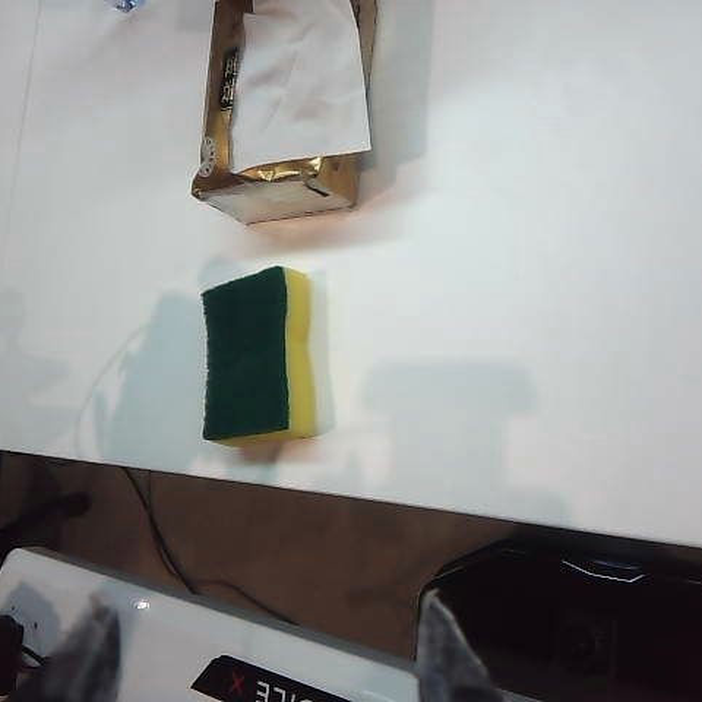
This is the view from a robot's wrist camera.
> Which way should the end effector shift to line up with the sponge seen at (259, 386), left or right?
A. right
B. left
B.
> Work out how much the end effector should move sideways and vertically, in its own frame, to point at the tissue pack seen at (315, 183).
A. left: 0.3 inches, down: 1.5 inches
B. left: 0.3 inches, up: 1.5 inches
A.
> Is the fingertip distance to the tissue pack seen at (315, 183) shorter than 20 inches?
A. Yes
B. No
A.
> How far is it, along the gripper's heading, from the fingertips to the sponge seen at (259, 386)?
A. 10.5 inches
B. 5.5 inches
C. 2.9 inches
A.
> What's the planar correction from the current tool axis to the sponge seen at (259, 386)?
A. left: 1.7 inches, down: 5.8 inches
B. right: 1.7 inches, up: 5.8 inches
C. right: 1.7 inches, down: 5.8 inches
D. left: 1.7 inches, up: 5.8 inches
A.
